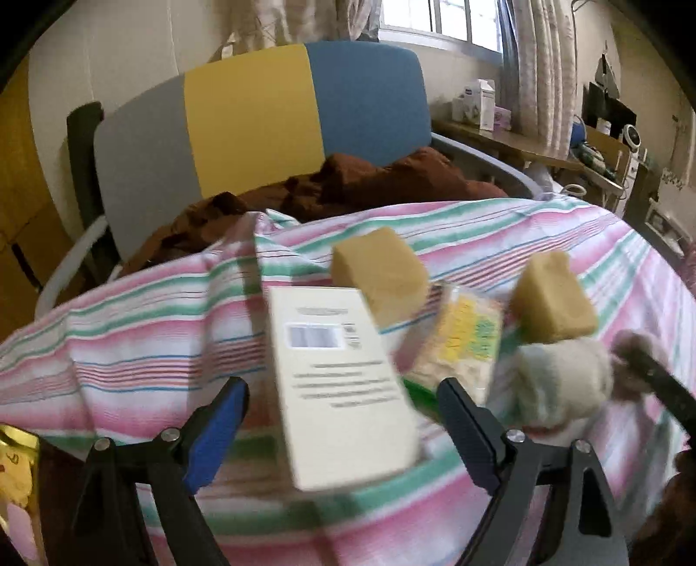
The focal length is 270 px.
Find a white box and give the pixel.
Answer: (339, 383)
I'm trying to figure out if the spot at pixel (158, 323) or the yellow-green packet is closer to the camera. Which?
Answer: yellow-green packet
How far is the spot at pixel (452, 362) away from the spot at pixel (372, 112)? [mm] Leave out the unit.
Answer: 788
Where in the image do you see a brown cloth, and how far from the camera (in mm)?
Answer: (348, 183), 497 mm
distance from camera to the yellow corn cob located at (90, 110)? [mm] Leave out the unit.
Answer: not in this picture
